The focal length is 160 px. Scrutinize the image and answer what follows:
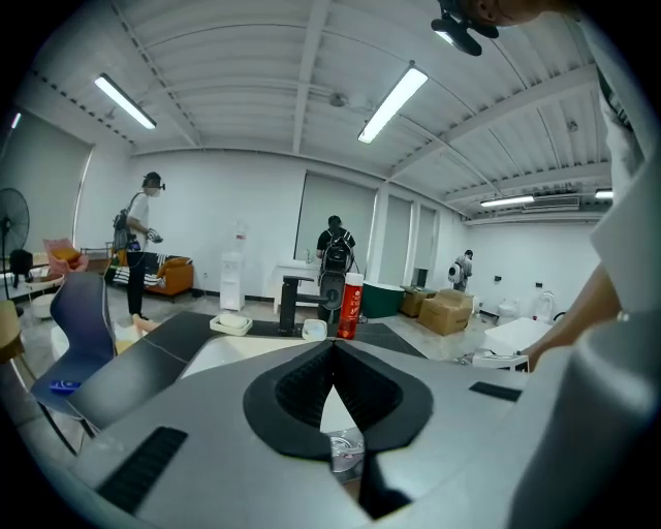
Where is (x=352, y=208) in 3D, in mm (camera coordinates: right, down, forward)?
(429, -1161, 3114)

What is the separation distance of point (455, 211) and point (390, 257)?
2710mm

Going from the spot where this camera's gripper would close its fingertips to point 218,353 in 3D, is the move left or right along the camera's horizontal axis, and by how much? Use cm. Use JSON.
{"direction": "left", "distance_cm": 32.2}

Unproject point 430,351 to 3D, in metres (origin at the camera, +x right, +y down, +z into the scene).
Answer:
(1.240, 1.110, 1.632)

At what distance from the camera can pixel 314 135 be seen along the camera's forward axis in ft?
6.96

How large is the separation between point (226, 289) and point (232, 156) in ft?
7.87

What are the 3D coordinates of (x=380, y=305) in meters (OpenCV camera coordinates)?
(0.858, 0.729, 2.645)

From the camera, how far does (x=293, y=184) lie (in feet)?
8.74

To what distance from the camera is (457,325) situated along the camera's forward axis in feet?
6.96

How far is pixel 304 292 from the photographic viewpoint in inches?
93.72

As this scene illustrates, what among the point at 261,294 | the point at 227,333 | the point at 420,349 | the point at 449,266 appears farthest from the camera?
the point at 449,266

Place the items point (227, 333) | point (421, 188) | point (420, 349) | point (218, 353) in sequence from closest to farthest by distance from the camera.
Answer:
point (218, 353) < point (227, 333) < point (420, 349) < point (421, 188)

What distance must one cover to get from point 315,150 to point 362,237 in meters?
1.92

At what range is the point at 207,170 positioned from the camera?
2.15m

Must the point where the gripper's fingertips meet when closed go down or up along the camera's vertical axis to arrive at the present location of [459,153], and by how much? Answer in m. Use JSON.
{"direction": "up", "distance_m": 1.614}

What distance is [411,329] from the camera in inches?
89.56

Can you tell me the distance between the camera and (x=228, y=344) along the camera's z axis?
38.2cm

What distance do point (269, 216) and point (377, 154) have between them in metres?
2.26

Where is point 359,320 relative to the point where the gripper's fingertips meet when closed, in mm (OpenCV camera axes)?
(421, 820, 2193)

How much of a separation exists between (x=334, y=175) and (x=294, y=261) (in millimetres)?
1854

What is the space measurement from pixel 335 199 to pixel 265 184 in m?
1.35

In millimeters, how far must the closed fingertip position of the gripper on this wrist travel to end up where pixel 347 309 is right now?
392

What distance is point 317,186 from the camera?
287.0cm

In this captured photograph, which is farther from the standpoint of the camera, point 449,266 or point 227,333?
point 449,266

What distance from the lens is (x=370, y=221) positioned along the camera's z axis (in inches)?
128.07

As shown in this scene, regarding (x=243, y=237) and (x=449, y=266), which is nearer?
(x=243, y=237)
